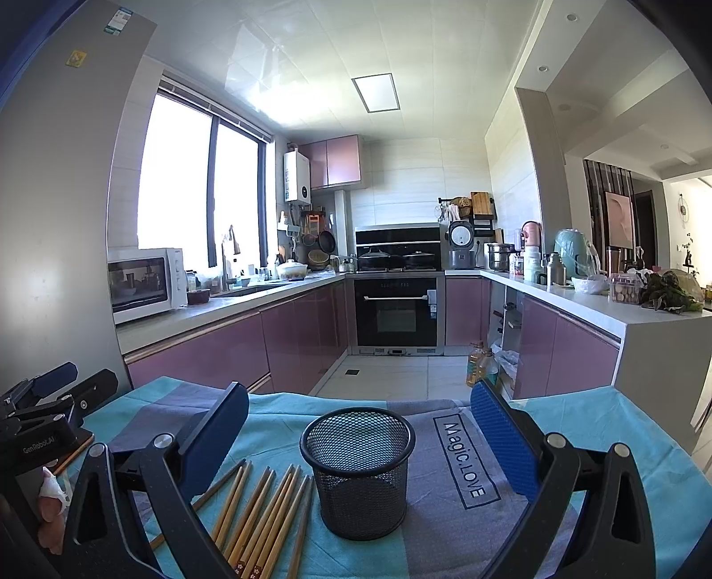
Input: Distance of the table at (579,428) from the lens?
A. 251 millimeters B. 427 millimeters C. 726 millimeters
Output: A
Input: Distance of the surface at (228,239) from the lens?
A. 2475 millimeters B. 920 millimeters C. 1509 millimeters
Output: C
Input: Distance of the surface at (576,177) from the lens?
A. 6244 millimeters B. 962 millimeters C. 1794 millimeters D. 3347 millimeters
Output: C
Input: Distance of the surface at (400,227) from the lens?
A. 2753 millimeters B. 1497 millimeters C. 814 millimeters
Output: A
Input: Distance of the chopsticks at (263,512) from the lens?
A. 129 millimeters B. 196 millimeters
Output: B
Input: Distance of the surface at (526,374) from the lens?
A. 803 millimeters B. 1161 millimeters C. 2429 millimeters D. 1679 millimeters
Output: B
